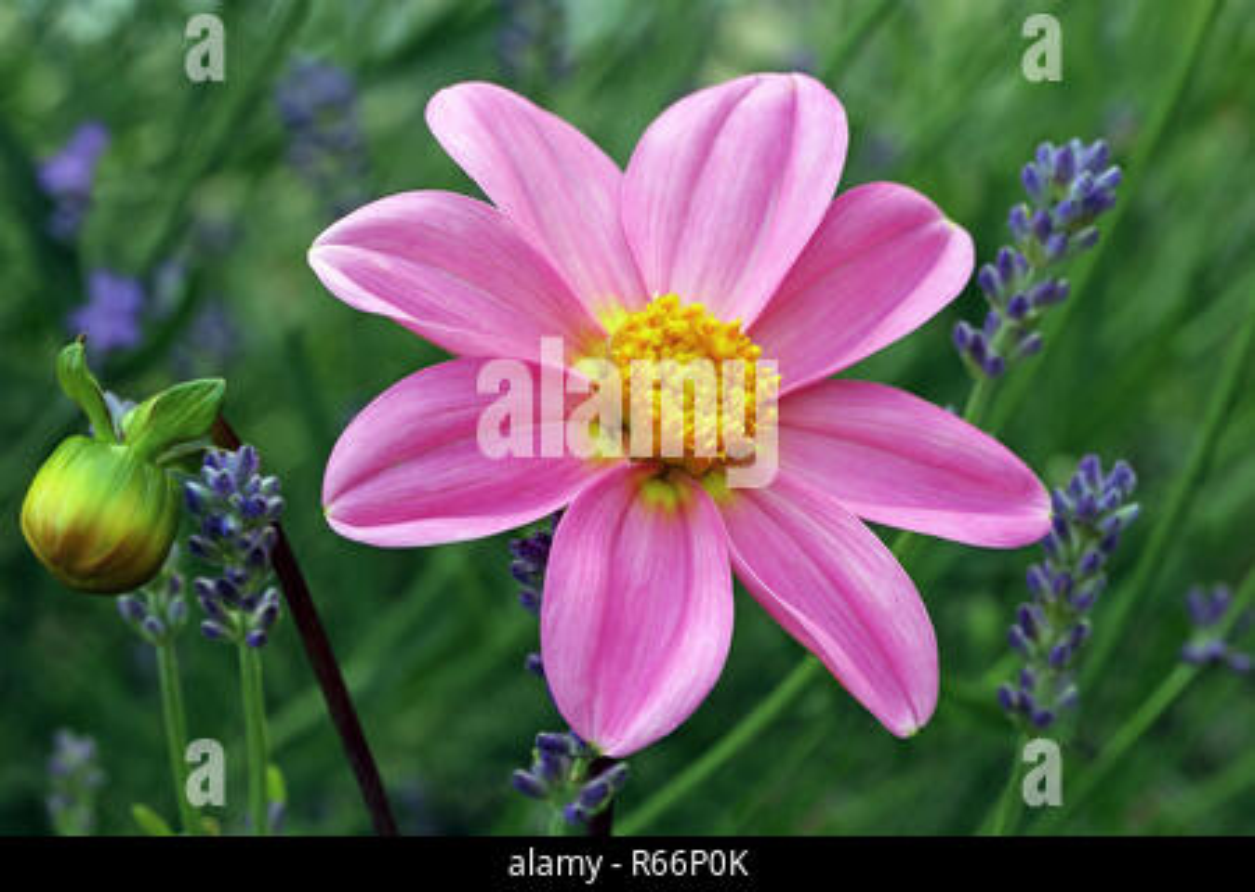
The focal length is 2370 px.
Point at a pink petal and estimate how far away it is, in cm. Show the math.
Position in the image: (450, 274)
Endpoints: (324, 232), (598, 327)
Apparent size = sqrt((598 - 324)^2 + (327 - 232)^2) = 290 px
Real size ≈ 3.1 cm
Depth = focal length * real size / apparent size = 2370 * 3.1 / 290 = 25.3 cm
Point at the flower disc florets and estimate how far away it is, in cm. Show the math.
Position in the image: (687, 386)
Endpoints: (631, 313), (746, 458)
Apparent size = sqrt((746 - 631)^2 + (458 - 313)^2) = 185 px
Real size ≈ 2.1 cm
Depth = focal length * real size / apparent size = 2370 * 2.1 / 185 = 26.9 cm
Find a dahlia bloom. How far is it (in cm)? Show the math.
Position in the image: (684, 294)
Endpoints: (428, 121), (935, 645)
Apparent size = sqrt((935 - 428)^2 + (645 - 121)^2) = 729 px
Real size ≈ 8.1 cm
Depth = focal length * real size / apparent size = 2370 * 8.1 / 729 = 26.3 cm
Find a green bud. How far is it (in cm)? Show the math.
Position in the image: (115, 483)
Endpoints: (71, 586), (168, 388)
Apparent size = sqrt((168 - 71)^2 + (586 - 388)^2) = 220 px
Real size ≈ 2.3 cm
Depth = focal length * real size / apparent size = 2370 * 2.3 / 220 = 24.8 cm
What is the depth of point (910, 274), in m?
0.270
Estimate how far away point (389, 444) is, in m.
0.244
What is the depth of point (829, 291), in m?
0.273
